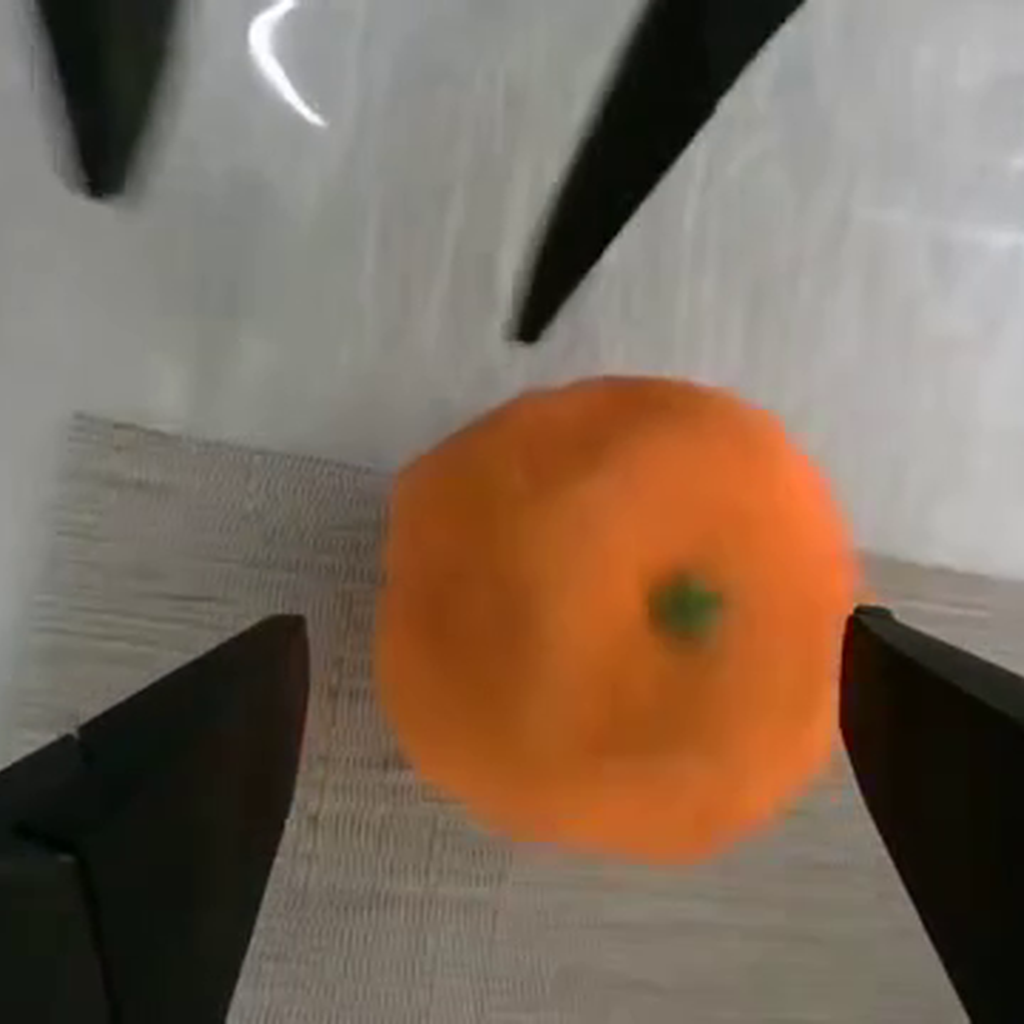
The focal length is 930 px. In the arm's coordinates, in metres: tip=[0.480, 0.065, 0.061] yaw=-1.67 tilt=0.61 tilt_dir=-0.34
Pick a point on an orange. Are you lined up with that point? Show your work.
Orange: pixel (612, 610)
Where the gripper would land if lowered vertically: (576, 670)
Gap right in the image ≈ 0.004 m
Gap up in the image ≈ 0.007 m
Image right, in the arm's axes = (cos(yaw), sin(yaw)) = (cos(-1.67), sin(-1.67)) = (-0.099, -0.995)
Image up, in the arm's axes = (-sin(yaw), cos(yaw)) = (0.995, -0.099)
Move = gap right · image right + gap up · image up = 0.004 · (-0.099, -0.995) + 0.007 · (0.995, -0.099) = (0.007, -0.005) m
New position = tip + move = (0.480, 0.065) + (0.007, -0.005) = (0.487, 0.060) m
Length of the move = √(0.007² + (-0.005)²) = 0.009 m
Lined up (within 0.02 m)? 0.009 < 0.02, so yes
